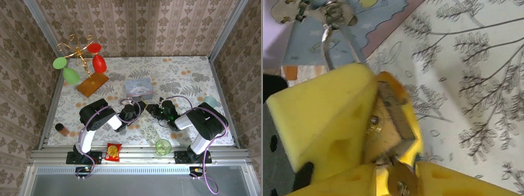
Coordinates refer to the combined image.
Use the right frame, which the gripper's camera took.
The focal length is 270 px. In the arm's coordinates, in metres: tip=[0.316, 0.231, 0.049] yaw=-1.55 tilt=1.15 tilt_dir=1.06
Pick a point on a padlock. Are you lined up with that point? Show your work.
Padlock: at (387, 113)
Where the gripper would land if lowered straight down: (395, 175)
Offset right in the picture ≈ 0.003 m
Offset up in the picture ≈ 0.023 m
Picture right, in the arm's axes = (cos(yaw), sin(yaw)) = (cos(-1.55), sin(-1.55)) = (0.021, -1.000)
Picture up, in the arm's axes = (-sin(yaw), cos(yaw)) = (1.000, 0.021)
Move = offset right × picture right + offset up × picture up = 0.003 × (0.021, -1.000) + 0.023 × (1.000, 0.021) = (0.023, -0.003) m
New position = tip + move = (0.316, 0.231) + (0.023, -0.003) = (0.339, 0.228) m
Distance to move = √(0.023² + (-0.003)²) = 0.023 m
Lined up (within 0.02 m)? 0.023 ≥ 0.02, so no
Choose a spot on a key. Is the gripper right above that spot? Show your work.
Key: at (402, 184)
Where the gripper would land if lowered straight down: (395, 175)
Offset right in the picture ≈ 0.010 m
Offset up in the picture ≈ 0.001 m
Picture right, in the arm's axes = (cos(yaw), sin(yaw)) = (cos(-1.55), sin(-1.55)) = (0.021, -1.000)
Picture up, in the arm's axes = (-sin(yaw), cos(yaw)) = (1.000, 0.021)
Move = offset right × picture right + offset up × picture up = 0.010 × (0.021, -1.000) + 0.001 × (1.000, 0.021) = (0.001, -0.010) m
New position = tip + move = (0.316, 0.231) + (0.001, -0.010) = (0.317, 0.221) m
Distance to move = √(0.001² + (-0.010)²) = 0.010 m
Lined up (within 0.02 m)? 0.010 < 0.02, so yes
